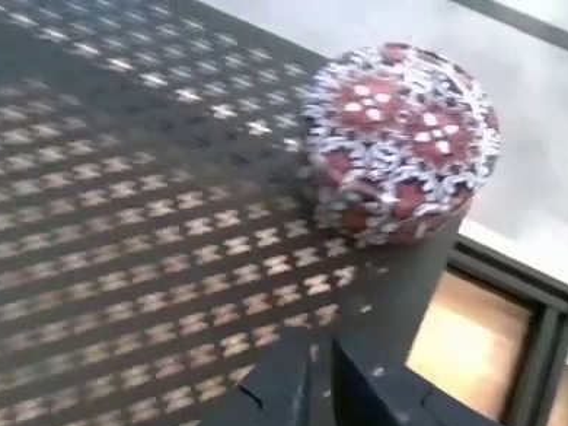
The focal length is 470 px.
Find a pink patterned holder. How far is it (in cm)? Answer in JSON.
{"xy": [396, 110], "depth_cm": 14.4}
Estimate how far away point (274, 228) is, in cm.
17.3
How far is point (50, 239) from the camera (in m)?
0.166
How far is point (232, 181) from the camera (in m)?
0.178
